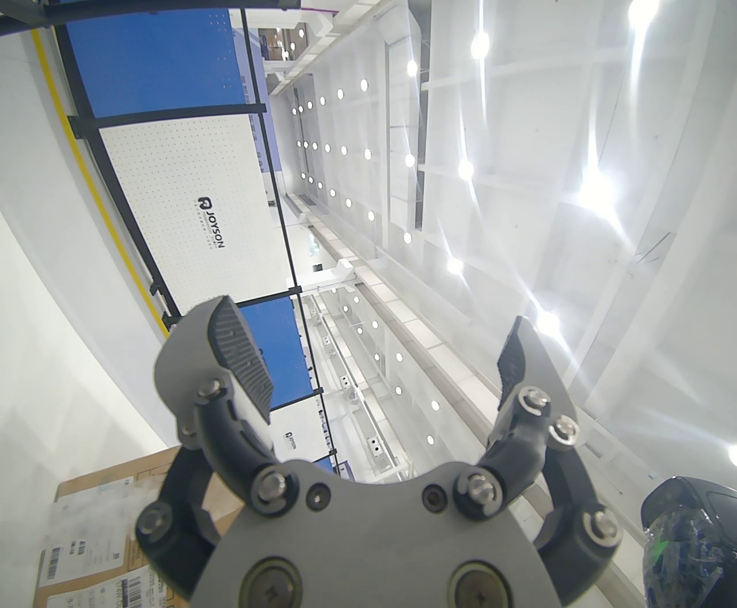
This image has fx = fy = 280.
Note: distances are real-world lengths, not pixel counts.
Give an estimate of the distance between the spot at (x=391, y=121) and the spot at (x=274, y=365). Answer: 530.8 centimetres
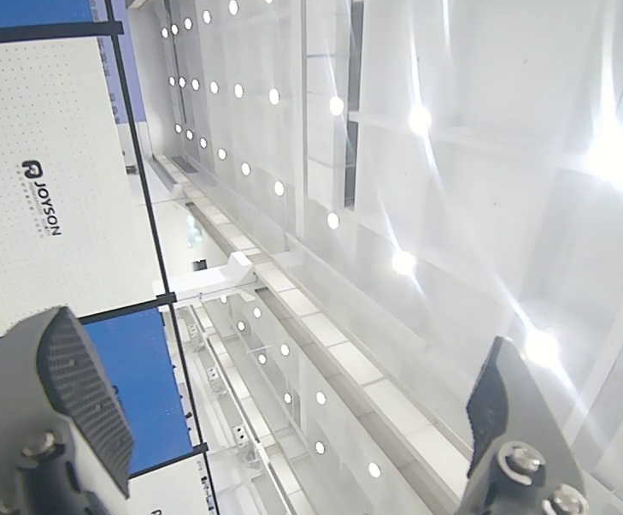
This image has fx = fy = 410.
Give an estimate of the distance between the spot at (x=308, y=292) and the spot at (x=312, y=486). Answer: 333.5 centimetres
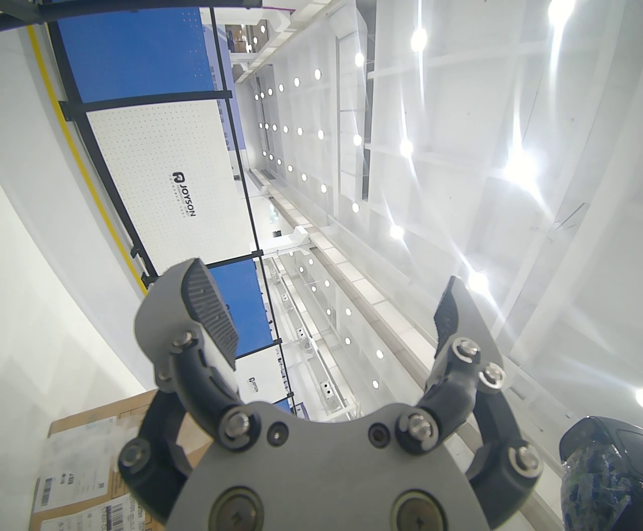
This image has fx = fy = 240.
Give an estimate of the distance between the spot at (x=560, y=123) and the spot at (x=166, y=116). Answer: 416.2 centimetres
